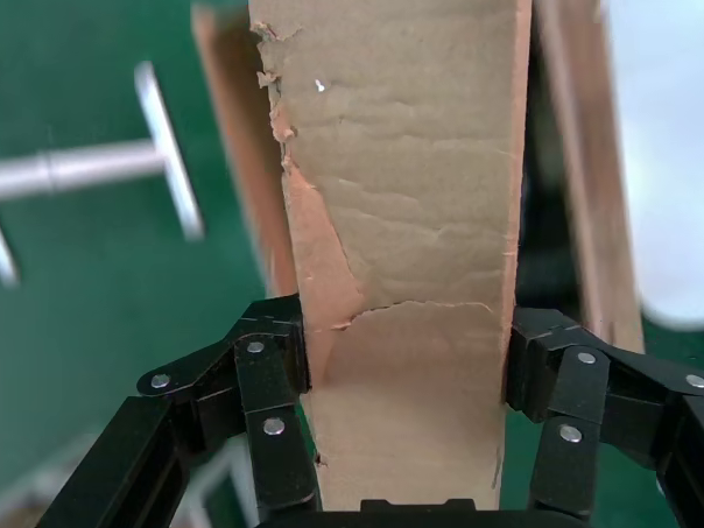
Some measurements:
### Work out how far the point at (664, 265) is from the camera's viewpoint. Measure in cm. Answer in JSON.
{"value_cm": 56}

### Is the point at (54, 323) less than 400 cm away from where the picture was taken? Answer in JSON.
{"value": true}

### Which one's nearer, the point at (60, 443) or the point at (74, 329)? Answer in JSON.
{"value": "point at (74, 329)"}

